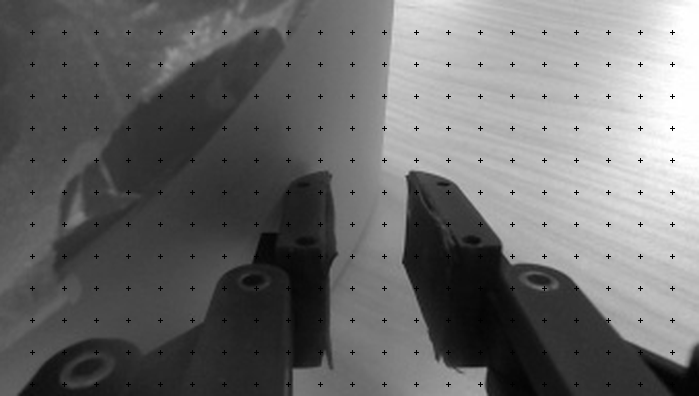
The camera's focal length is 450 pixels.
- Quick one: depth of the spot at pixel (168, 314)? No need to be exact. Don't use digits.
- nine centimetres
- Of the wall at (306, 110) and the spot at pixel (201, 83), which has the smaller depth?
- the spot at pixel (201, 83)
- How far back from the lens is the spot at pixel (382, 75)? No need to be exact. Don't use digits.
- sixteen centimetres
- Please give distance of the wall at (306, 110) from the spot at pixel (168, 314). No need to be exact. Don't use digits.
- five centimetres
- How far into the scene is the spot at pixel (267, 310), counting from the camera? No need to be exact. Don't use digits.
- six centimetres
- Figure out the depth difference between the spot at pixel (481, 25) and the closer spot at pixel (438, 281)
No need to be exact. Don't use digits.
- twenty centimetres
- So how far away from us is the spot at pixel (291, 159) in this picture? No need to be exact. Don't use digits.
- ten centimetres
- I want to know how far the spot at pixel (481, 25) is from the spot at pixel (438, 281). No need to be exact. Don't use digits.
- twenty-four centimetres
